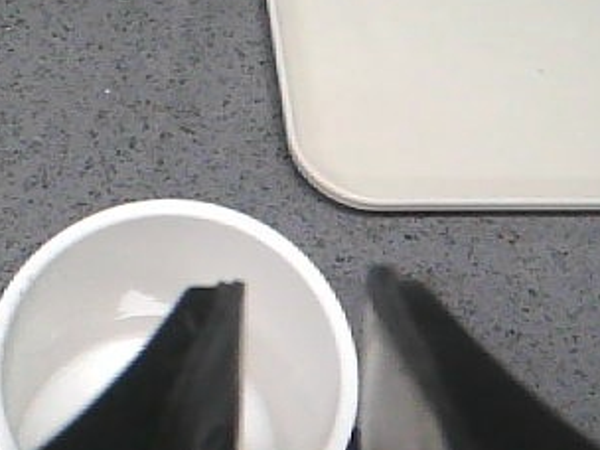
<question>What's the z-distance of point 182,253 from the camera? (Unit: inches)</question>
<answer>Approximately 11.3 in</answer>
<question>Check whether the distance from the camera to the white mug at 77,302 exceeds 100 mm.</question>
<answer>Yes</answer>
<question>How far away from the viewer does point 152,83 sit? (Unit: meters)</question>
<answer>Approximately 0.400 m</answer>
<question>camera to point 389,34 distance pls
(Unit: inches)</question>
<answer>Approximately 17.3 in</answer>
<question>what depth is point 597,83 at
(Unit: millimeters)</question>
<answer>Approximately 452 mm</answer>
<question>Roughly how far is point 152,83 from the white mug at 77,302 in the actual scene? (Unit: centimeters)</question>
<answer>Approximately 13.9 cm</answer>
